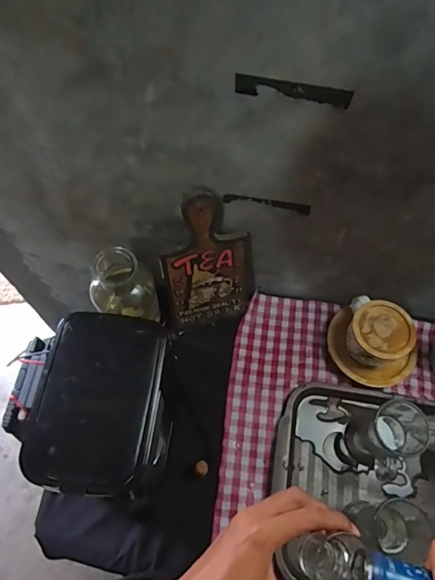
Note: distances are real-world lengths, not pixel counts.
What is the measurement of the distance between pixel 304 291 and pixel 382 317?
0.534 ft

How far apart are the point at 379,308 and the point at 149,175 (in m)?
0.43

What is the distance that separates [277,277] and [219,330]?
14.9cm

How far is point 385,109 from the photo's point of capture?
1.402 feet

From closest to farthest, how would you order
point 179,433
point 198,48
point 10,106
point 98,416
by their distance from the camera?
point 198,48, point 98,416, point 10,106, point 179,433

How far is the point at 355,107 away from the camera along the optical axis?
434 mm

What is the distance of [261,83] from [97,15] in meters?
0.17

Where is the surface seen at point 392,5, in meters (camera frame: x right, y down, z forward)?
(0.145, -0.235, 0.342)

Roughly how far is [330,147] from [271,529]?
1.306 feet

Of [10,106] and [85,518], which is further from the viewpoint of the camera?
[85,518]

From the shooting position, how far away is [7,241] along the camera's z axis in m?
0.81

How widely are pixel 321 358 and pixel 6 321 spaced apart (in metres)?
1.29

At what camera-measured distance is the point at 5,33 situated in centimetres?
42.0

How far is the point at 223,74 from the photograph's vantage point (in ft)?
1.40

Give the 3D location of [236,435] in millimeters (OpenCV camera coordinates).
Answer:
(33, 245, 700)

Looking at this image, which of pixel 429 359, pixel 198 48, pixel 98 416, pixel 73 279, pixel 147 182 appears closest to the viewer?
pixel 198 48

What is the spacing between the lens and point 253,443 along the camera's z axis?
2.278 feet

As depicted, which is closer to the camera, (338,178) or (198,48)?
(198,48)

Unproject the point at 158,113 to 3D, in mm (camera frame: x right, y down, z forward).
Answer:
(-69, -207, 485)

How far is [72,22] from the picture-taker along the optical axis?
1.300 ft

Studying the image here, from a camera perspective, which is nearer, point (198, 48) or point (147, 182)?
point (198, 48)

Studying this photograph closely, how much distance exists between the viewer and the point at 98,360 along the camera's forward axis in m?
0.48

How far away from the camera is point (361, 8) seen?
13.71 inches
